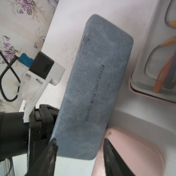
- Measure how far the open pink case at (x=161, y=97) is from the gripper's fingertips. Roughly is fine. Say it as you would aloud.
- one hundred eighteen millimetres
